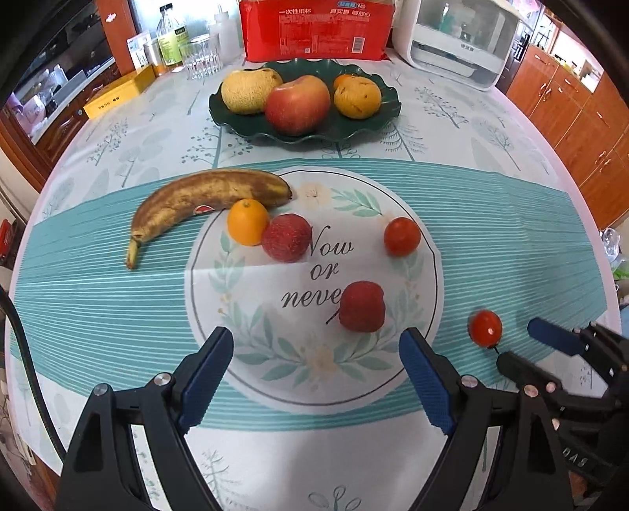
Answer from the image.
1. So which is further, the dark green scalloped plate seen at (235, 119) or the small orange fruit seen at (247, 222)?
the dark green scalloped plate
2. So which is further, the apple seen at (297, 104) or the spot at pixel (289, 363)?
the apple seen at (297, 104)
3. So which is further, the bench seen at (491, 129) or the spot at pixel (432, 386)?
the bench seen at (491, 129)
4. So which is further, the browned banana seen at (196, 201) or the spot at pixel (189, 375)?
the browned banana seen at (196, 201)
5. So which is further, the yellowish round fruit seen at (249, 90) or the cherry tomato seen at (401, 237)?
the yellowish round fruit
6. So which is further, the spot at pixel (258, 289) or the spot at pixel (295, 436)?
the spot at pixel (258, 289)
